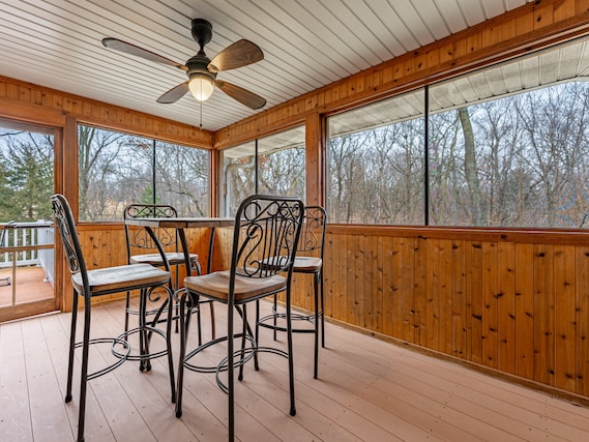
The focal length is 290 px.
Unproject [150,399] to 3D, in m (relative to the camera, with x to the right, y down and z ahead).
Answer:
(-0.85, 1.05, 1.71)

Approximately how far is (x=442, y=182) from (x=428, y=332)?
1.20m

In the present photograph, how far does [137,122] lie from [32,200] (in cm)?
149

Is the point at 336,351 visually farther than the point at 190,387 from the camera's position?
Yes

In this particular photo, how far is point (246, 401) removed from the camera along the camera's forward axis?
5.55ft

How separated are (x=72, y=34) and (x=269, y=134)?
7.02ft

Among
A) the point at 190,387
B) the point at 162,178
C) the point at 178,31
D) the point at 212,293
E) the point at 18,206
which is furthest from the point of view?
the point at 162,178

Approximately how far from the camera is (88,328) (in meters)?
1.42

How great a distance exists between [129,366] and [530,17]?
3.60 m

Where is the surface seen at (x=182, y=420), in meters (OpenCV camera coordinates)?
(-0.59, 1.05, 1.52)

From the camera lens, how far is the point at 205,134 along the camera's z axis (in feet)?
15.2

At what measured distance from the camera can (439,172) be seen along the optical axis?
235 centimetres

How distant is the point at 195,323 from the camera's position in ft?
9.42

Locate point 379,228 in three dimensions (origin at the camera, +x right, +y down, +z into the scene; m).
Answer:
(0.76, 0.06, 2.59)

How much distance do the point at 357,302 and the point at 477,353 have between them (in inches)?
39.1

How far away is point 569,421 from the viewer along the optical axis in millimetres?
1561

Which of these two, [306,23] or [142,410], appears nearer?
[142,410]

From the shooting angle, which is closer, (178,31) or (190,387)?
(190,387)

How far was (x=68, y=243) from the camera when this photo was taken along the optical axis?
154 centimetres

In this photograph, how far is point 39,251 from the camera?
10.6 feet

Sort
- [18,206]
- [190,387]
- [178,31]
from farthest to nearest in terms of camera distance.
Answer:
[18,206] > [178,31] > [190,387]

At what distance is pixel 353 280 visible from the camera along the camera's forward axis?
2.79 m

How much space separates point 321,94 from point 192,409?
2987 millimetres
